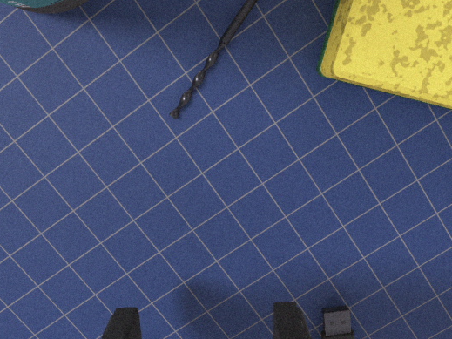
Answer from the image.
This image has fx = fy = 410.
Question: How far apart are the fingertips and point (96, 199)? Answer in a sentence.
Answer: The Euclidean distance from the gripper fingertips to point (96, 199) is 7 cm.

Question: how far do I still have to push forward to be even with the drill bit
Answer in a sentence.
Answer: The forward offset of the drill bit from the gripper's fingertips along the tool axis is 3 cm.

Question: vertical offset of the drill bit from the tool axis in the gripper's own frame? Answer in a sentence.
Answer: The TCP, moving up or down in the tool frame to center on the drill bit, needs to go 11 cm up.

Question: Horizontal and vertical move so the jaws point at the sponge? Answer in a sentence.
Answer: Along its own axes, the gripper should go toward the sponge by 8 cm to the right and 11 cm up.

